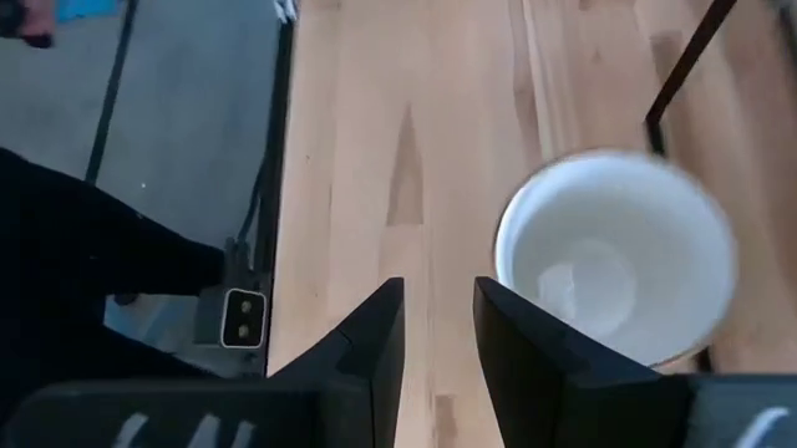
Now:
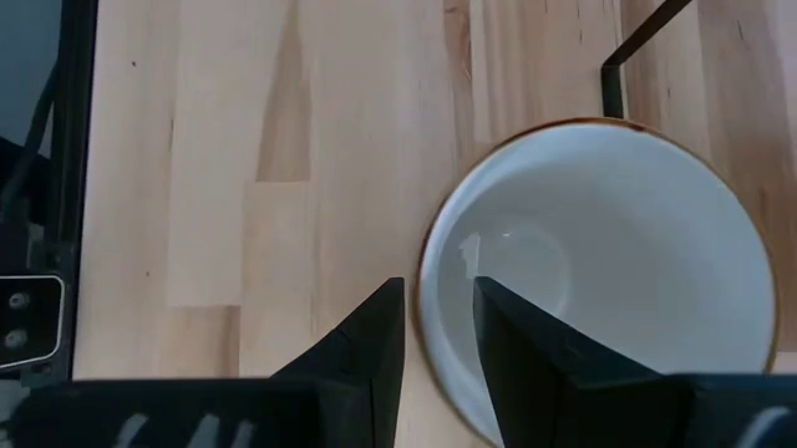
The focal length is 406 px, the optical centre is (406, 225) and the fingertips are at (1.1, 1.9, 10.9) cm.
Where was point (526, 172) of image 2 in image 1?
[566, 198]
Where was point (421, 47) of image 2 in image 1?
[499, 123]
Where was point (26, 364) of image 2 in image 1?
[246, 350]
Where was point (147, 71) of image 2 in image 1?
[316, 160]
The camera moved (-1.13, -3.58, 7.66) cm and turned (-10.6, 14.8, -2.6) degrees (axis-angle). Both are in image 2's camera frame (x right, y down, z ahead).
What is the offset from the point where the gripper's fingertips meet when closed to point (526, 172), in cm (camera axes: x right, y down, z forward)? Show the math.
Same point in image 1: (566, 198)
Lens distortion: small
Without the rotation = (566, 198) rotated by (10.6, -14.8, 2.6) degrees = (459, 129)
Disparity in x = 459 - 526 = -67 px
Pixels from centre = 459 - 406 = 53 px
Depth = (focal length * move right - pixels from centre * move ahead) / disparity = (406 * (-1.13) - 53 * 7.66) / (-67) = (-458.78 - 405.98) / (-67) = -864.76 / (-67) = 12.9 cm
Right of the camera = (x - centre x) * depth / focal length = (526 - 406) * 12.9 / 406 = 3.8 cm
Down from the camera = (y - centre y) * depth / focal length = (172 - 225) * 12.9 / 406 = -1.7 cm
Offset = (right, down, depth) - fingertips = (3.8, -1.7, 12.9) - (1.1, 1.9, 10.9) = (2.7, -3.6, 2.0) cm
Between the fingers? no
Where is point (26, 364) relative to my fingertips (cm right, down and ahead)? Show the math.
Same point in image 1: (246, 350)
Lens distortion: small
Without the rotation = (246, 350) rotated by (10.6, -14.8, 2.6) degrees = (113, 273)
Disparity in y = 273 - 364 = -91 px
Pixels from centre = 273 - 225 = 48 px
Depth = (focal length * move down - pixels from centre * move ahead) / disparity = (406 * (-3.58) - 48 * 7.66) / (-91) = (-1453.48 - 367.68) / (-91) = -1821.16 / (-91) = 20.0 cm
Right of the camera ~ -18.9 cm
Down from the camera ~ 6.9 cm
Offset = (right, down, depth) - fingertips = (-18.9, 6.9, 20.0) - (1.1, 1.9, 10.9) = (-20.0, 5.0, 9.1) cm
Between the fingers? no
